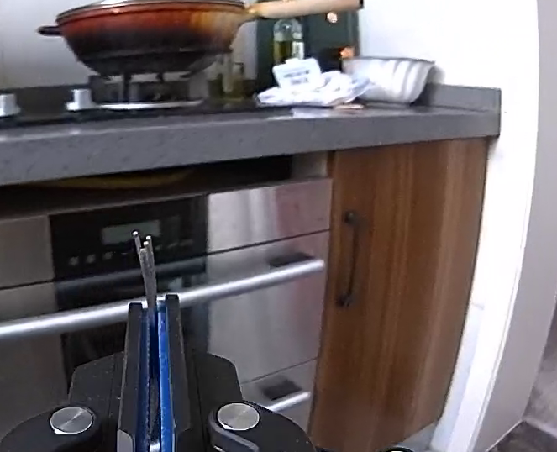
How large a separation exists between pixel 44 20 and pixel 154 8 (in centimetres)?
39.8

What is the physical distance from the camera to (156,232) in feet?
1.877

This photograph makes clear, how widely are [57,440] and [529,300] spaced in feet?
3.663

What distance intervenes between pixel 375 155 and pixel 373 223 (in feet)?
0.337

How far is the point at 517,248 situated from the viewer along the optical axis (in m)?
0.939

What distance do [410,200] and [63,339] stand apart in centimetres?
57.3

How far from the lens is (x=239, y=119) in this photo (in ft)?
1.950

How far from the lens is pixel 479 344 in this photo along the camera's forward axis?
1.037m

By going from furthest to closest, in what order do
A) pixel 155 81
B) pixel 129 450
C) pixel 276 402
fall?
pixel 155 81
pixel 276 402
pixel 129 450

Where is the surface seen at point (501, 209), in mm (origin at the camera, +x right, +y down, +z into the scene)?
(446, -25, 957)

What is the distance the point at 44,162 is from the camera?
17.65 inches

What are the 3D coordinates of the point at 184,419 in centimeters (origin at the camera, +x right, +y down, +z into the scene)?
(-1.4, 3.2, 8.1)

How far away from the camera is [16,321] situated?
1.509 feet

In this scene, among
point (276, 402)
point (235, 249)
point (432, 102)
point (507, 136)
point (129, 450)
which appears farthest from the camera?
point (432, 102)

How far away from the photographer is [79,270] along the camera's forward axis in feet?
1.728

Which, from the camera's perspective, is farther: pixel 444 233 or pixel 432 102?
pixel 432 102

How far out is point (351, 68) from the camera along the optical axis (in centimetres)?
94.1

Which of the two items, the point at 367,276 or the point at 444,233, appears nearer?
the point at 367,276

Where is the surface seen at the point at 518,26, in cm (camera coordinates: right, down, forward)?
(46.7, -35.0, 84.3)

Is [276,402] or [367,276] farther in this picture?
[367,276]

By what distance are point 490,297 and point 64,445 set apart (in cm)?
105.4

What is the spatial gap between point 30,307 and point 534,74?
89.2cm

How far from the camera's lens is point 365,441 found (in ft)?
3.155
